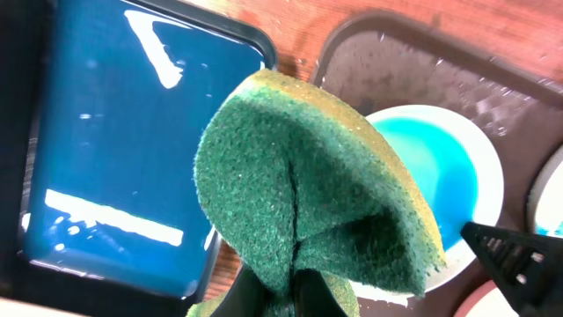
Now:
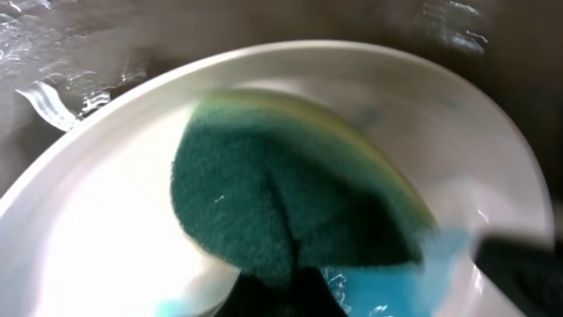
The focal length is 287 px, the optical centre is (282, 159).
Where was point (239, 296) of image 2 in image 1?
on the gripper
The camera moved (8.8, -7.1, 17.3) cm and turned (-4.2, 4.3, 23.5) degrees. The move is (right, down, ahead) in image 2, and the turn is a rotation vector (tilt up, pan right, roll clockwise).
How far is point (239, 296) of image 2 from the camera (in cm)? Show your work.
Match in image 1: it moves with the camera, so can't triangulate
Estimated depth ≈ 6.3 cm
